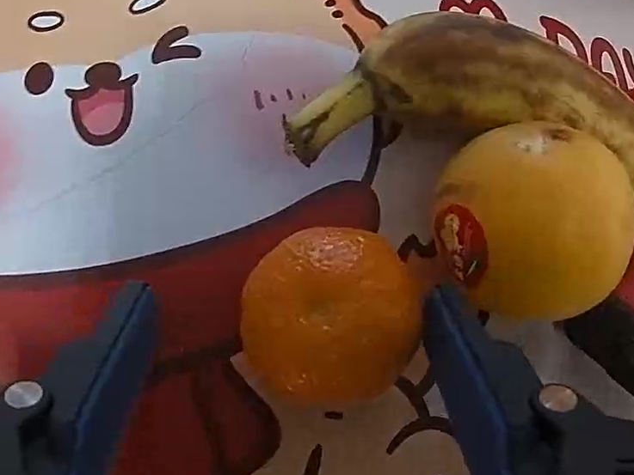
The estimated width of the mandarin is 3.9 cm.
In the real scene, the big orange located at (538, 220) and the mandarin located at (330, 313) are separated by 5.1 cm, point to point.
